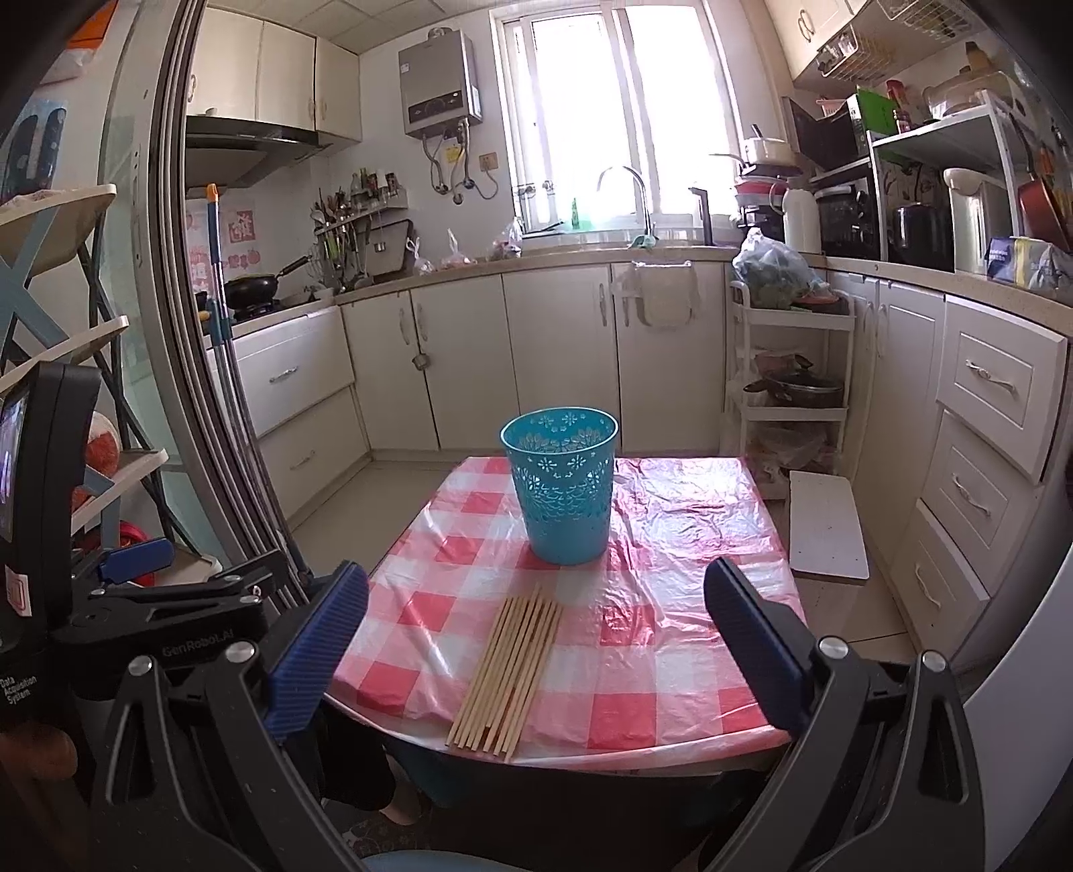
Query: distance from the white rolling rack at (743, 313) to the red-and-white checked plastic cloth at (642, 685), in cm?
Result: Approx. 99.3 centimetres
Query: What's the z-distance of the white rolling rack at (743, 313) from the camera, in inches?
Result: Approx. 38.3 inches
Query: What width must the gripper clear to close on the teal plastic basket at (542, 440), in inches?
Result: Approx. 4.2 inches
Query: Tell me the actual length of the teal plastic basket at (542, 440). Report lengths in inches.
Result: Approx. 7.6 inches
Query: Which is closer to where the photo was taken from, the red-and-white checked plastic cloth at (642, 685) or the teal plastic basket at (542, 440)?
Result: The red-and-white checked plastic cloth
